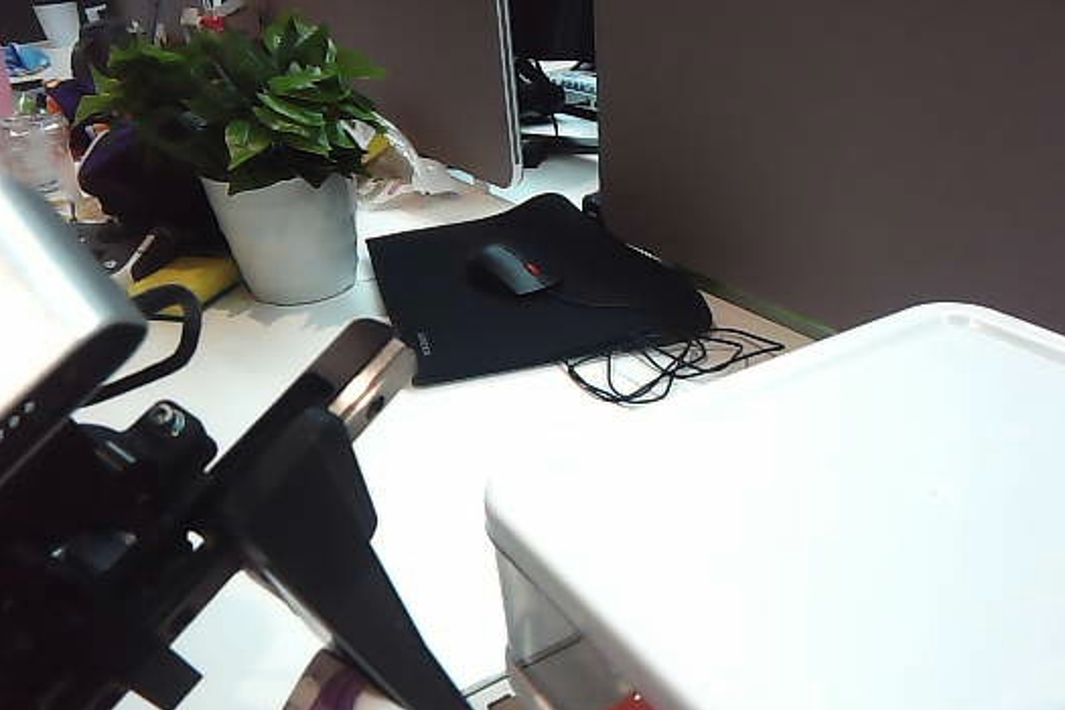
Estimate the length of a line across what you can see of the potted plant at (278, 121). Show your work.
Physical size: about 19.5 cm
Edge pixels: (207, 192), (351, 50)
Size in pixels = sqrt((351 - 207)^2 + (192 - 50)^2) = 202 px
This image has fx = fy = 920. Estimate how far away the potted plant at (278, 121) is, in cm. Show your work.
Depth = focal length * physical size / size in pixels = 920 * 19.5 / 202 = 88.8 cm
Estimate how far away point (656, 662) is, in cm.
16.5
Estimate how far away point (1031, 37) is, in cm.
53.4
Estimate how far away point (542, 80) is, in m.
1.483
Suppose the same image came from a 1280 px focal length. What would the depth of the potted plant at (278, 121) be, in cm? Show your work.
Depth = focal length * physical size / size in pixels = 1280 * 19.5 / 202 = 123.6 cm
